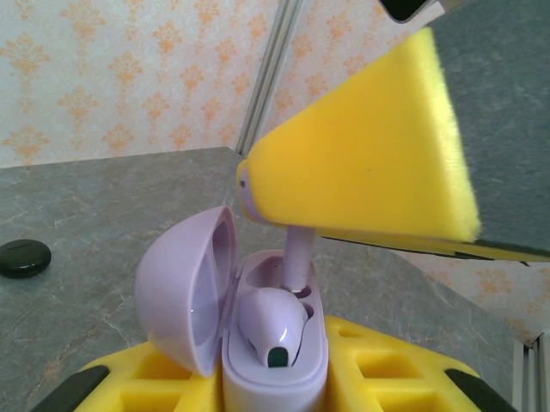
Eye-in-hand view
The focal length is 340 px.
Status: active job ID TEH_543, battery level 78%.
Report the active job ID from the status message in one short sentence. The active job ID is TEH_543.
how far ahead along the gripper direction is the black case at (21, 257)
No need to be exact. 21 cm
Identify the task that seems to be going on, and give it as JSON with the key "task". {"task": "moving a wireless earbud into or out of its charging case"}
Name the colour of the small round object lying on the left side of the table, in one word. Black
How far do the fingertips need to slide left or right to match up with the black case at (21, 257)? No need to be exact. 26 cm to the left
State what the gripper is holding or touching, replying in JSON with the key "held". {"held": "earbud"}
